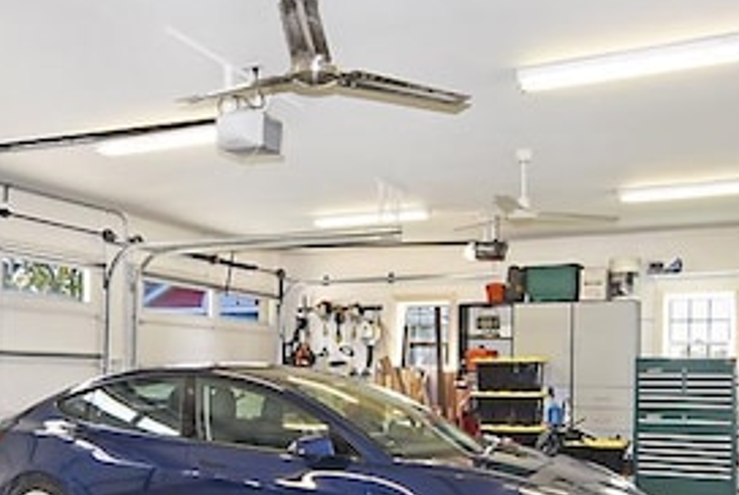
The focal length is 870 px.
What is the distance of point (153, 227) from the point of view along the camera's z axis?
8566 mm

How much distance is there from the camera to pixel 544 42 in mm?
3987

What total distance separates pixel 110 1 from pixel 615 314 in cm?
645

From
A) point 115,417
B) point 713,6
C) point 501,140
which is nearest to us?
point 713,6

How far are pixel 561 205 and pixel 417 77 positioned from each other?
12.0 feet

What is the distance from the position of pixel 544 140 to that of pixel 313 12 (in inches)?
108

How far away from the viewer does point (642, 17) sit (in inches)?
147

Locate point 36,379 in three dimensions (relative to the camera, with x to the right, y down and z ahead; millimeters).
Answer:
(-2772, 1100, 6986)

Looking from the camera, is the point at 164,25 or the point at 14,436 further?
the point at 14,436

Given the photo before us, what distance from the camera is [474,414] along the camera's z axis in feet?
28.5

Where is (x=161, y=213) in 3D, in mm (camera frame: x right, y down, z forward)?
(-2012, -302, 8369)

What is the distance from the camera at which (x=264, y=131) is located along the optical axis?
436 centimetres

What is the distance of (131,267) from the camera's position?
8025 mm

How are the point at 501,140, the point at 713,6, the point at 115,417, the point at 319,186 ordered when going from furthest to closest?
the point at 319,186 → the point at 501,140 → the point at 115,417 → the point at 713,6

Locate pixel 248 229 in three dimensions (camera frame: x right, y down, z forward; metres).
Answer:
(-1.31, -0.16, 9.38)

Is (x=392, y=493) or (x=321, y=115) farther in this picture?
(x=321, y=115)

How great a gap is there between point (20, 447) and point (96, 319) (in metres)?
2.87

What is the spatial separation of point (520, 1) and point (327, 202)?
4.44m

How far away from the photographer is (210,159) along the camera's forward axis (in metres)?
6.18

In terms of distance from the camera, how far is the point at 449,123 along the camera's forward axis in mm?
5302

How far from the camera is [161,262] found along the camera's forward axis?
28.1 ft

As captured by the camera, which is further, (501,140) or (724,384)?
(724,384)

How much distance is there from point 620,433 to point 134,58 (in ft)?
20.5
